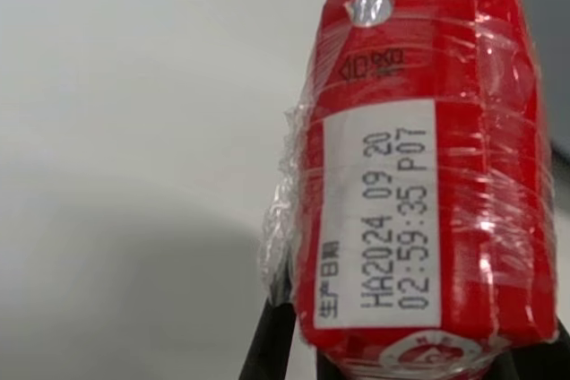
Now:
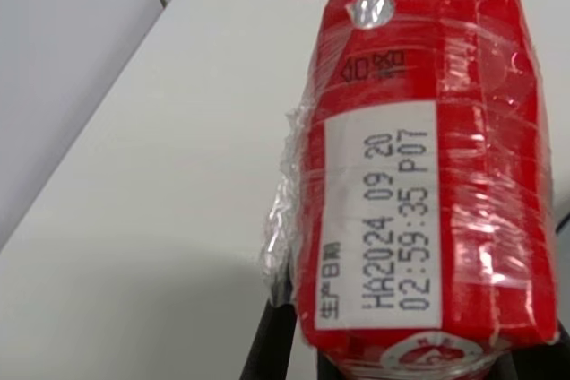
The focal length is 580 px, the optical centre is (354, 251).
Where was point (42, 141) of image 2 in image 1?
out of view
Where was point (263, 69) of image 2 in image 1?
out of view
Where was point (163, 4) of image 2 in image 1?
out of view
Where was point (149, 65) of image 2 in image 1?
out of view
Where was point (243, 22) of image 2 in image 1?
out of view
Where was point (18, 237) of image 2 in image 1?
out of view
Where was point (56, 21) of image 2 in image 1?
out of view
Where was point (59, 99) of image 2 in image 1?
out of view
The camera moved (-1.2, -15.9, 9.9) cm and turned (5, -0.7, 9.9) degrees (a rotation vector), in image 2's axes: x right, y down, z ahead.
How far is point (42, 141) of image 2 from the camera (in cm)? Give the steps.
Same point in image 1: out of view, so can't triangulate
Depth by eye ≈ 26.0 cm
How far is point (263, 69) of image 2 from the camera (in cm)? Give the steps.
Same point in image 1: out of view, so can't triangulate
Depth by eye ≈ 28.1 cm
